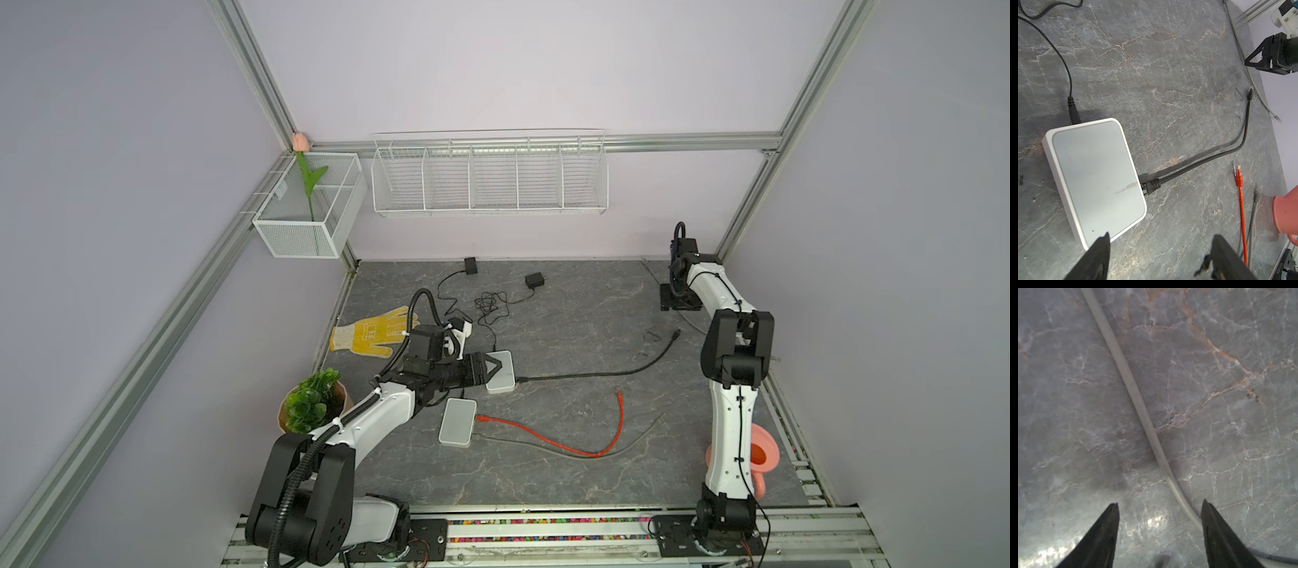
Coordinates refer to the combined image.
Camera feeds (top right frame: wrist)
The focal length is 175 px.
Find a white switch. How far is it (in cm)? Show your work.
Location: (1094, 177)
Opposite edges: (1078, 124), (1116, 238)
Span in the image = sqrt((1116 - 1078)^2 + (238 - 124)^2) = 120 px
Real span ≈ 10.5 cm
Distance from the camera = focal length * real span / span in the image = 175 * 10.5 / 120 = 15.3 cm
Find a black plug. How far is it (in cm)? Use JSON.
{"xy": [1151, 186], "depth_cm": 20.8}
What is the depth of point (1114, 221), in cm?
16.4
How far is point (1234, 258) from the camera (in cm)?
7.4
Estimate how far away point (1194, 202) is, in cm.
27.3
